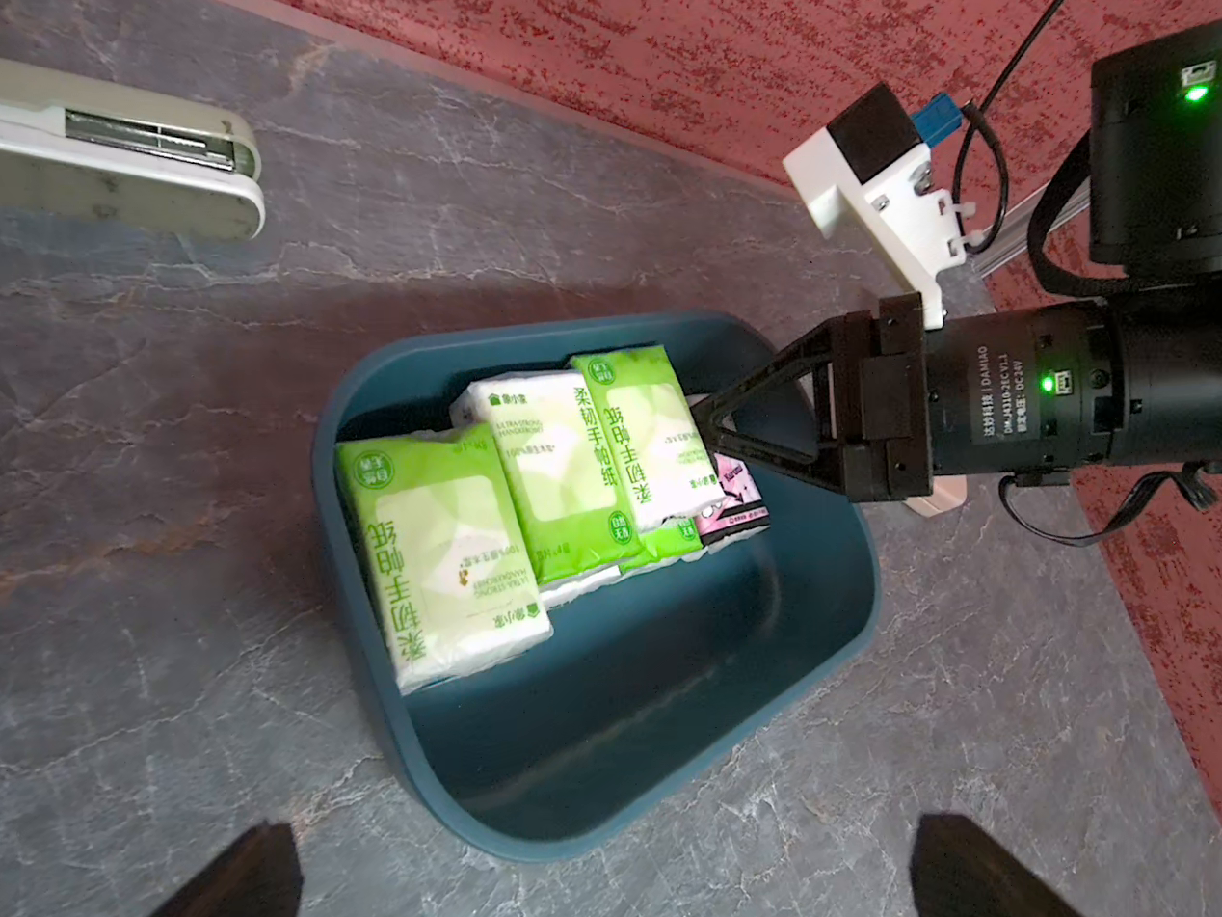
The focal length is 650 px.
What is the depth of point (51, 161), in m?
0.22
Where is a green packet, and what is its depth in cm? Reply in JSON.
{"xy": [432, 514], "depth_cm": 20.5}
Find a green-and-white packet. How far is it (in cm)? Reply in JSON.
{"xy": [662, 461], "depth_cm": 27.2}
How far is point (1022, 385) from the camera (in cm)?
22.2
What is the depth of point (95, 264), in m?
0.24
